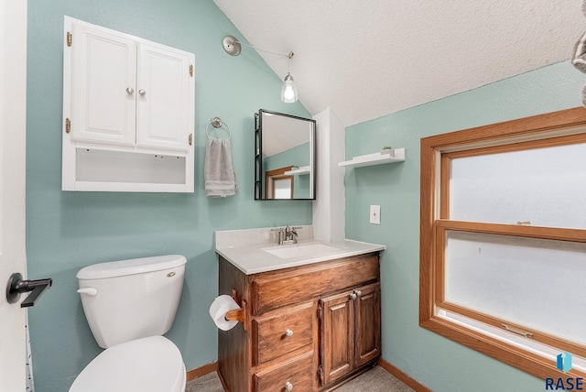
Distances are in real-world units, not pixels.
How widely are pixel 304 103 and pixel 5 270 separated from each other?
196cm

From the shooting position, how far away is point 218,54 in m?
1.73

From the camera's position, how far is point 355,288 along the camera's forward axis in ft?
5.36

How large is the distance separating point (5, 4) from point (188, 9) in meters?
1.38

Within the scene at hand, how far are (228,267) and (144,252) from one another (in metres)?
0.52

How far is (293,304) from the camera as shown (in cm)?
136

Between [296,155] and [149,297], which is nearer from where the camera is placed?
[149,297]

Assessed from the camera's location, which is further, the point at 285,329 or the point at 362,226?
the point at 362,226

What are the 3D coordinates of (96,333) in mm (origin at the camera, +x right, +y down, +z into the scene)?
(-997, 699, 1235)

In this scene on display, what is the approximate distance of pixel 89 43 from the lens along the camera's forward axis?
1204mm

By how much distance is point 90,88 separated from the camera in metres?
1.21

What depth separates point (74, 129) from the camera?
46.7 inches

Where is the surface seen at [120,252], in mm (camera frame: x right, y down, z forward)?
(-1010, 330, 1425)

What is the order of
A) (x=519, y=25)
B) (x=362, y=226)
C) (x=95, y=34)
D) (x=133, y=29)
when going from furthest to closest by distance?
(x=362, y=226) → (x=133, y=29) → (x=95, y=34) → (x=519, y=25)

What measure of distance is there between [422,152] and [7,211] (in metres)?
1.78

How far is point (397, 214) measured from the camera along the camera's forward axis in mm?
1677

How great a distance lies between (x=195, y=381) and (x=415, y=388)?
1411 millimetres

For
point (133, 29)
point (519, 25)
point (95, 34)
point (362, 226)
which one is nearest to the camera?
point (519, 25)

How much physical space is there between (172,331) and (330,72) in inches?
80.2

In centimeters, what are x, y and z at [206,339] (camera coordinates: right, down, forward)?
(-59, 98, 167)

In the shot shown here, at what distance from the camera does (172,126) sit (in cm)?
140

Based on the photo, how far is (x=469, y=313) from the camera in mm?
1389

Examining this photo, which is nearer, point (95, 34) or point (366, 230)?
point (95, 34)
